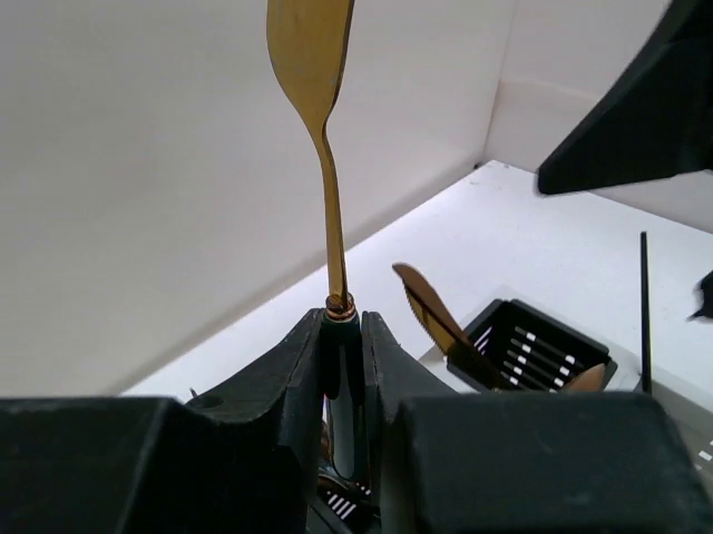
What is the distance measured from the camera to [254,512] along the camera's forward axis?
0.201 feet

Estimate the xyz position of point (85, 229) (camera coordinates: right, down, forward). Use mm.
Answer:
(-196, -31, 309)

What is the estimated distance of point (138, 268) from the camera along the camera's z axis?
356 mm

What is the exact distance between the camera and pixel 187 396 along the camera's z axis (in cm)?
38.8

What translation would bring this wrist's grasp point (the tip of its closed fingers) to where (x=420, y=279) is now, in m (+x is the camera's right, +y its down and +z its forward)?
(0.041, -0.012, 0.100)

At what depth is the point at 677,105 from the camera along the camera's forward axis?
0.173 m

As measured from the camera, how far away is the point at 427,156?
64.8 centimetres

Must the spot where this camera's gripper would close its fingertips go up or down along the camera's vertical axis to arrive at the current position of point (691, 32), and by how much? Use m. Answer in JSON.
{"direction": "up", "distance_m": 0.106}

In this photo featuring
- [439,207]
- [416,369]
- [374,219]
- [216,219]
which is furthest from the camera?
[439,207]

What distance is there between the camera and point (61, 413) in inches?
1.30

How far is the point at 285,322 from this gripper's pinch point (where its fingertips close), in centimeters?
32.5

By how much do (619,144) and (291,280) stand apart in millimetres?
394

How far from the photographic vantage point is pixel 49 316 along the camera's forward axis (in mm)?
316

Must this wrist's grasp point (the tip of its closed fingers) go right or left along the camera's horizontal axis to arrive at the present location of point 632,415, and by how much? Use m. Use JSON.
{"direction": "right", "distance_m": 0.026}

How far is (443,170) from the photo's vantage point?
0.710 metres

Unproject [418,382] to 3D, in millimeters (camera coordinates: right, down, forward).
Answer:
(11, 21, 84)

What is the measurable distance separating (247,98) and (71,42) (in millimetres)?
134

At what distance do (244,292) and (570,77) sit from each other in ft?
1.911

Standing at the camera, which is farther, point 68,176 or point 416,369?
point 68,176

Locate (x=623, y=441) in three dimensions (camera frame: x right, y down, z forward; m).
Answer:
(0.019, 0.012, 0.031)

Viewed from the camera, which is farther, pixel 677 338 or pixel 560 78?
pixel 560 78

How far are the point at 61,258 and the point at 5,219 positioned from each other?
45mm

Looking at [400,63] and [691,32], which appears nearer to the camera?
[691,32]

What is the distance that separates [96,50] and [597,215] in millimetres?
659

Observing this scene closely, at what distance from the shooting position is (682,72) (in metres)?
0.167

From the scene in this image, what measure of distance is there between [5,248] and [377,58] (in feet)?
1.241

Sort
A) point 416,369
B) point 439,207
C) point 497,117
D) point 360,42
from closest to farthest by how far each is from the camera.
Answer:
point 416,369, point 360,42, point 439,207, point 497,117
